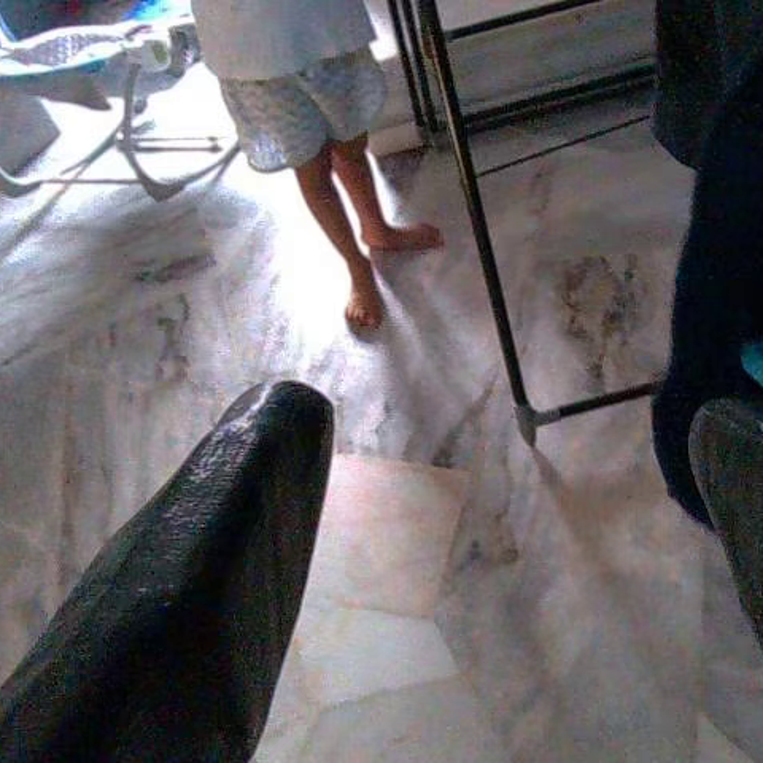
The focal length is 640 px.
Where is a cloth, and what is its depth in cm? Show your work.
Position in the image: (290, 115)
Edges: (237, 127), (385, 96)
Apparent size = sqrt((385 - 237)^2 + (127 - 96)^2) = 151 px
Actual size: about 22.4 cm
Distance from the camera = focal length * actual size / apparent size = 640 * 22.4 / 151 = 94.9 cm
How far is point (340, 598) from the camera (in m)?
0.809
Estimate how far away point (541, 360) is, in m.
0.985
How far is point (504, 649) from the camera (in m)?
0.742
